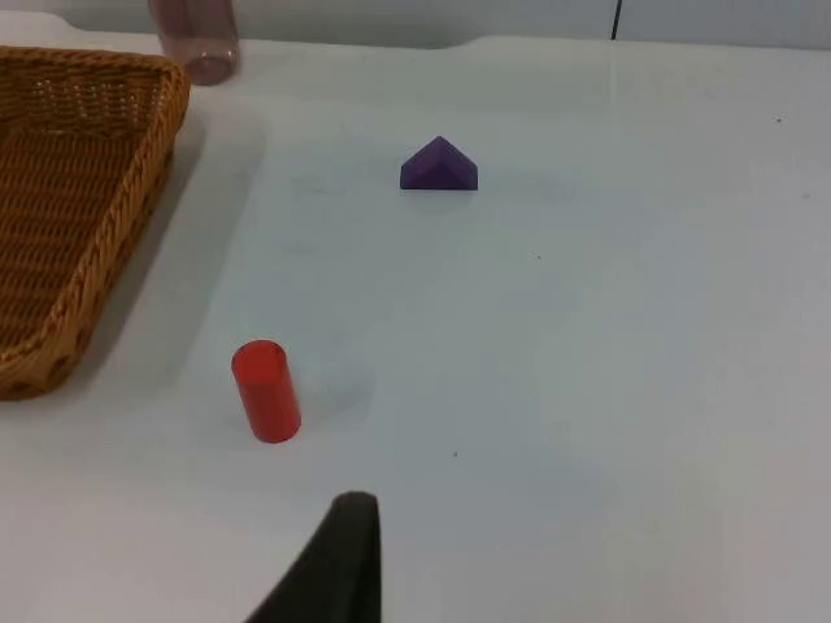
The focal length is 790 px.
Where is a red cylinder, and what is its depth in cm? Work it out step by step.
Location: (266, 391)
Endpoints: (241, 398), (294, 384)
Size in the image = sqrt((294 - 241)^2 + (398 - 384)^2) = 55 px
Real size: about 2.8 cm
Depth = focal length * real size / size in the image = 790 * 2.8 / 55 = 40.2 cm
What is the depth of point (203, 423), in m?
0.448
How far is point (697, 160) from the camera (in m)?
0.612
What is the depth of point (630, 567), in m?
0.393
